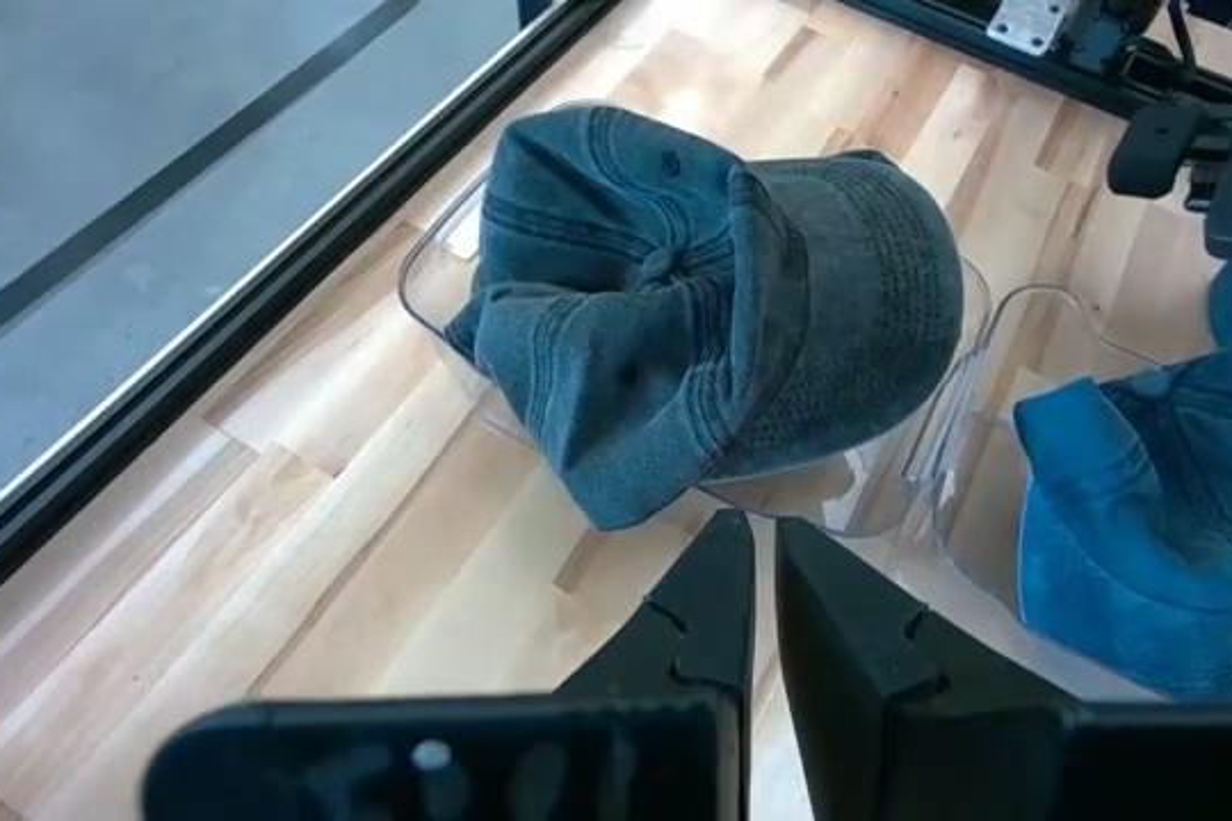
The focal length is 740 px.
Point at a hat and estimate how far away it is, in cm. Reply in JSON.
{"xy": [706, 327], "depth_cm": 27.8}
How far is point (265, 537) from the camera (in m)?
0.375
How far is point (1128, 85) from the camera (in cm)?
57.9
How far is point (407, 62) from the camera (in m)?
1.758
